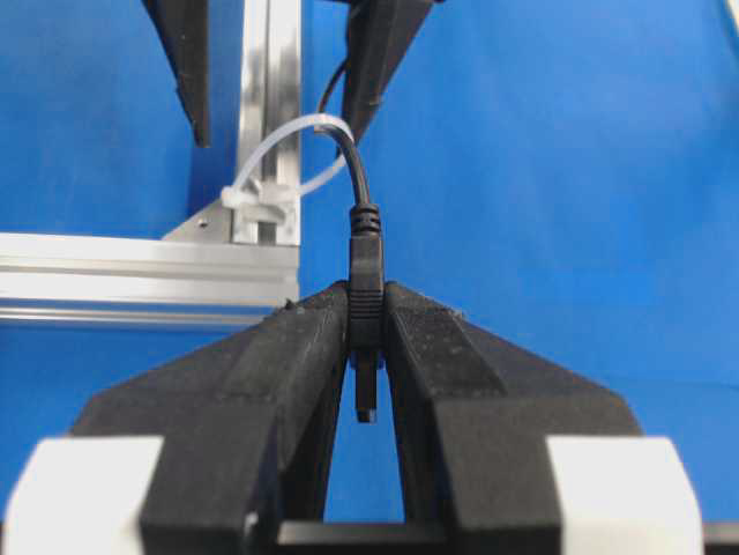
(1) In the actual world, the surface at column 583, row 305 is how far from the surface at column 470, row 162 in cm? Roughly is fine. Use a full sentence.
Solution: The straight-line distance between the surface at column 583, row 305 and the surface at column 470, row 162 is 10 centimeters.
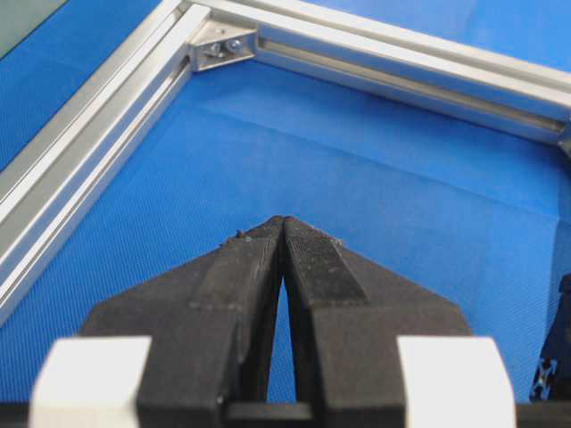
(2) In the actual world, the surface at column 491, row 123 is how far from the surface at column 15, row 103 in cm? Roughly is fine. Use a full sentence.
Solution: The straight-line distance between the surface at column 491, row 123 and the surface at column 15, row 103 is 26 centimeters.
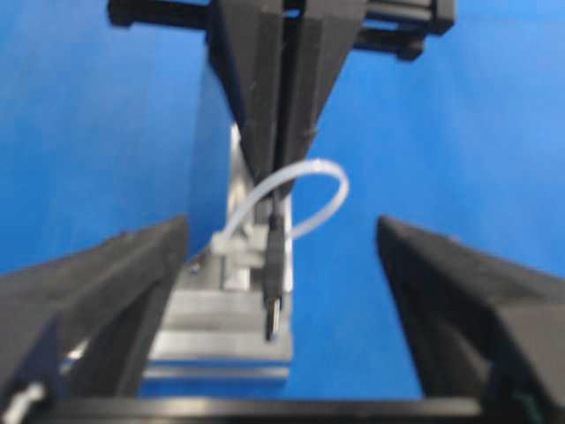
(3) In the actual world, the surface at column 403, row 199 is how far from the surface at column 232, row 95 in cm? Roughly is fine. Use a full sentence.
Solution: The straight-line distance between the surface at column 403, row 199 and the surface at column 232, row 95 is 13 centimeters.
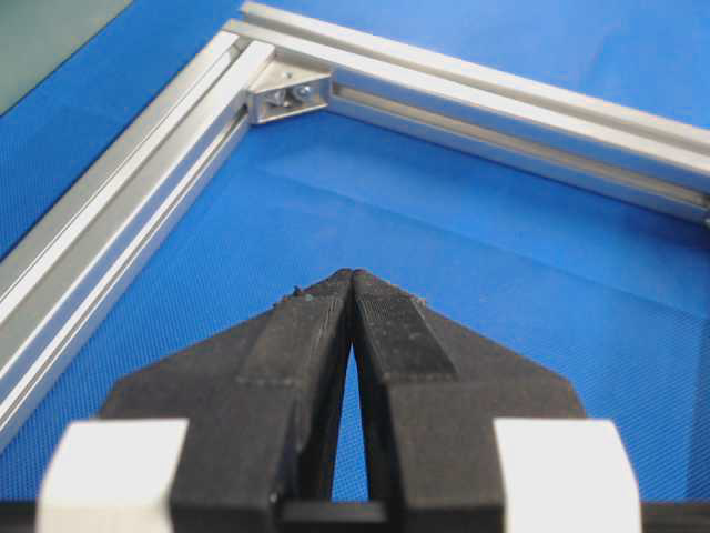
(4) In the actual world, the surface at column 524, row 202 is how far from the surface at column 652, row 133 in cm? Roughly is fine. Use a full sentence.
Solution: The straight-line distance between the surface at column 524, row 202 and the surface at column 652, row 133 is 6 centimeters.
